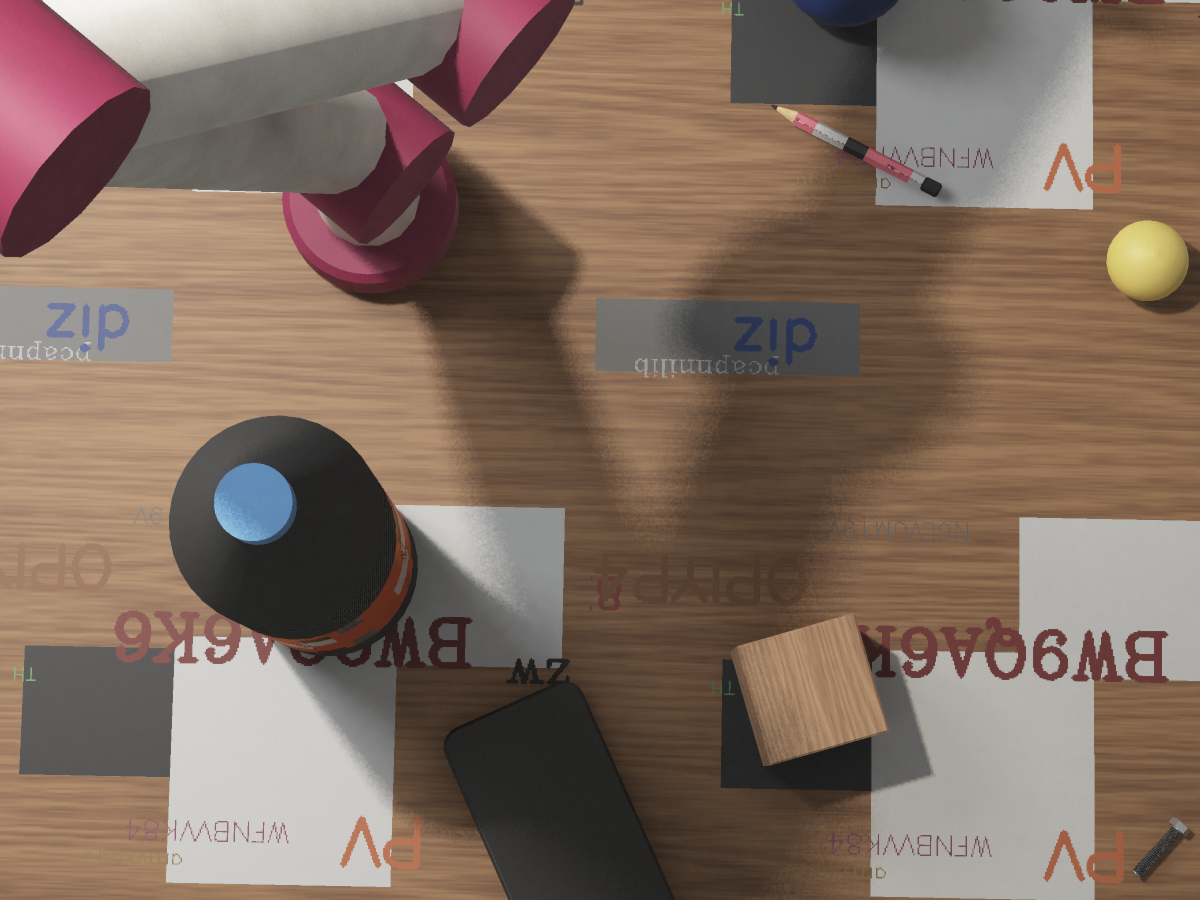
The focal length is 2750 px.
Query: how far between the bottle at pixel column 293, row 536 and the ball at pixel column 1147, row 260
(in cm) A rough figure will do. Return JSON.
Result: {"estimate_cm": 48}
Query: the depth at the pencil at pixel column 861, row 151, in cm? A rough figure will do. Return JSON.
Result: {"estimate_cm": 138}
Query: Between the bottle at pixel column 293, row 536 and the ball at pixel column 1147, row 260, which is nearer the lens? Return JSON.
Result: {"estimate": "bottle"}
